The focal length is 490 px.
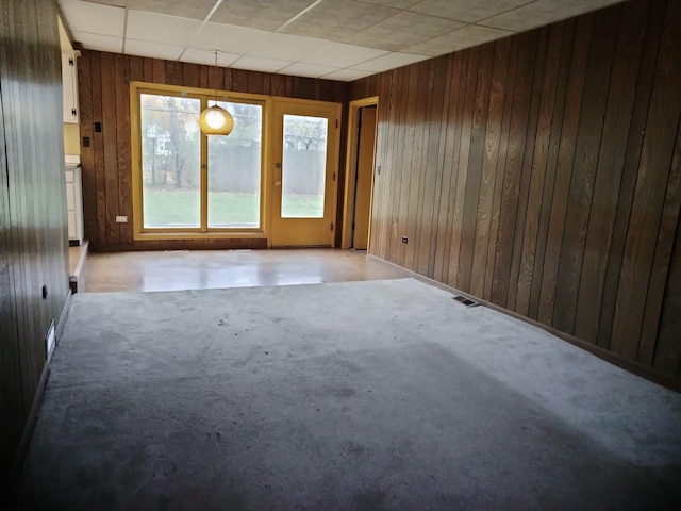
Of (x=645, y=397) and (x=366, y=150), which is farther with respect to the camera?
(x=366, y=150)

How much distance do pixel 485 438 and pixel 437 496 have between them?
0.54m

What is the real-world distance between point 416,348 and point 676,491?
1.69 metres

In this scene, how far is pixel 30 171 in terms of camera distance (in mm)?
2426

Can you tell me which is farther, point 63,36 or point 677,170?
point 63,36

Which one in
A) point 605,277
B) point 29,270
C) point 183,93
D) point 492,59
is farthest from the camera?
point 183,93

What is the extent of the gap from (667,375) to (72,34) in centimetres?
595

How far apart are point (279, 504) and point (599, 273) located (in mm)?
2755

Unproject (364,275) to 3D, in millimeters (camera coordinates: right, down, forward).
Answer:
(276, 227, 5695)

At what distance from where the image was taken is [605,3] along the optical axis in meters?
3.28

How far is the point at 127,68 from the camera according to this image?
6.04 meters

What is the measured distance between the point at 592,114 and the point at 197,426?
10.7 feet

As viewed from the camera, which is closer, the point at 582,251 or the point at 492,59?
the point at 582,251

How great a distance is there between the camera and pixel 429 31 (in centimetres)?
418

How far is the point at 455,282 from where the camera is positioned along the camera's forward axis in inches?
196

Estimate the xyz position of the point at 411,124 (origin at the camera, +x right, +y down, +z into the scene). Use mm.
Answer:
(809, -1503, 5652)

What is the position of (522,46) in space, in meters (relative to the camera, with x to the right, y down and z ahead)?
(1.51, -1.73, 4.09)

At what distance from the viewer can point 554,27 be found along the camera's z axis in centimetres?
378

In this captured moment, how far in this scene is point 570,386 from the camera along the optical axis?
9.81 ft

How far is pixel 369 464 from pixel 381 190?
4576 mm

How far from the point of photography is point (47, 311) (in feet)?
9.33

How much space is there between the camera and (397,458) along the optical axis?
216 centimetres

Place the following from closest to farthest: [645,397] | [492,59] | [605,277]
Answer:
[645,397] < [605,277] < [492,59]
